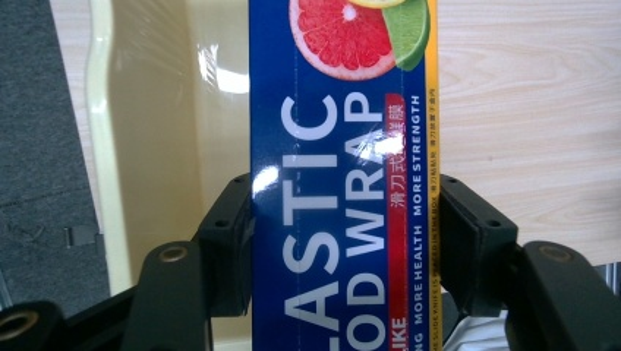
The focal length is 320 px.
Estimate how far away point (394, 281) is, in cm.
8.4
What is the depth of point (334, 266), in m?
0.08
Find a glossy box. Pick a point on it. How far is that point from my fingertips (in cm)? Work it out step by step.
Where the fingertips would meet: at (337, 196), depth ≈ 11.4 cm
Glossy box: at (344, 182), depth ≈ 8.4 cm
Ahead = object depth - fingertip depth = 8.4 - 11.4 = -3.0 cm
Right of the fingertips ≈ -0.1 cm
Down from the fingertips ≈ -0.6 cm
Total distance = √(ahead² + right² + down²) = √((-3.0)² + (-0.1)² + (-0.6)²) = 3.1 cm
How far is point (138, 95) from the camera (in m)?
0.17
